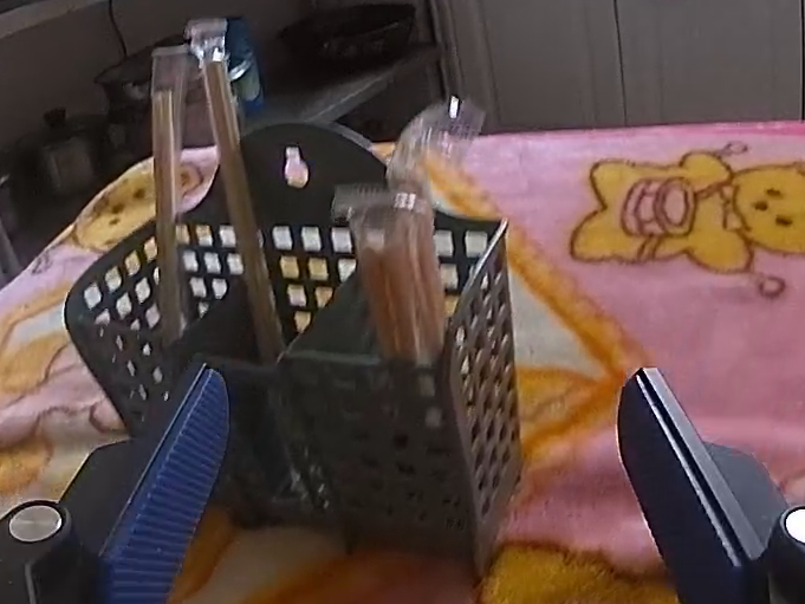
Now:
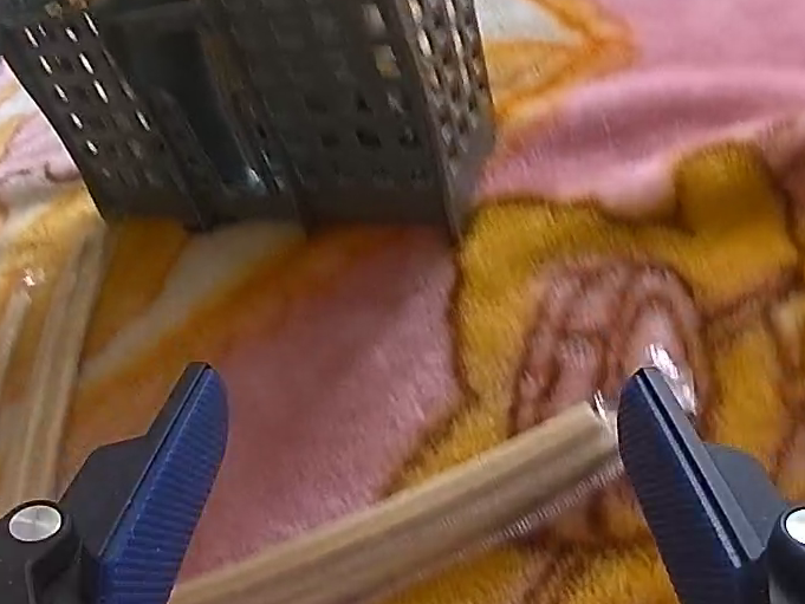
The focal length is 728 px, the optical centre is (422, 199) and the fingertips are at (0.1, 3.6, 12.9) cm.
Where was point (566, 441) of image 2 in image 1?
out of view
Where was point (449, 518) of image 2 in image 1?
out of view
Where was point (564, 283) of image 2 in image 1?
out of view
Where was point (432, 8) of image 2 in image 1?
[478, 366]
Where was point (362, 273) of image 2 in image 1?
[395, 597]
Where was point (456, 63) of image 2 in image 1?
[494, 412]
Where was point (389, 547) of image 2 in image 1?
out of view
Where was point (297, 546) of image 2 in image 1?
out of view
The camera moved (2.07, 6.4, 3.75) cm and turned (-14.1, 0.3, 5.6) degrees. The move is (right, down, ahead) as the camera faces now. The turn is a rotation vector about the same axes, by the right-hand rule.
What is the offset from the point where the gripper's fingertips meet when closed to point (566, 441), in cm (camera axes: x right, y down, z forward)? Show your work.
In image 1: out of view, so can't triangulate
Depth ~ 17.0 cm
Right of the camera ~ 3.6 cm
Down from the camera ~ 6.0 cm
Offset = (right, down, depth) - fingertips = (3.6, 6.0, 17.0) - (0.1, 3.6, 12.9) = (3.5, 2.4, 4.1) cm
Between the fingers? no
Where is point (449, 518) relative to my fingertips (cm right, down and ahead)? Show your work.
In image 1: out of view, so can't triangulate
Depth ~ 16.3 cm
Right of the camera ~ 0.7 cm
Down from the camera ~ 7.7 cm
Offset = (right, down, depth) - fingertips = (0.7, 7.7, 16.3) - (0.1, 3.6, 12.9) = (0.6, 4.1, 3.4) cm
Between the fingers? no
